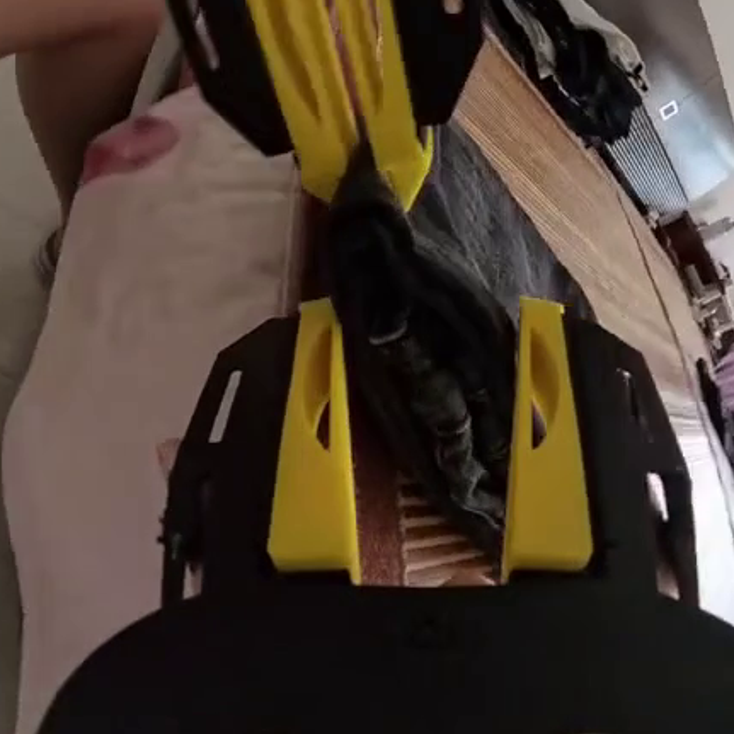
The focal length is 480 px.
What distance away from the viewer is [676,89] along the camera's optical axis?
58.27 inches

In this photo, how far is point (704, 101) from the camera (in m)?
1.541

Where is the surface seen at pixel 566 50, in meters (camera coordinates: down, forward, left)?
(-0.751, 0.911, -0.475)

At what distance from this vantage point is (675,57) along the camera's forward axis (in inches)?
52.69

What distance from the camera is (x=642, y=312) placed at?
1020 millimetres

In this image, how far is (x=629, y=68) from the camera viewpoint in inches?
37.19

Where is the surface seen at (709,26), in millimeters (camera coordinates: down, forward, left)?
(-1272, 1220, -1339)

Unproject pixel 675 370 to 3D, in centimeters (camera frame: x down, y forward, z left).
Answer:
(4.5, 106.8, -77.4)

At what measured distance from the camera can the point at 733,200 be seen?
7.195 ft

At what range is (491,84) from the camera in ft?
2.534

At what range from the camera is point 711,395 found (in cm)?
125.2

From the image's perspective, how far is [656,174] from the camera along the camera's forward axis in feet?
6.324
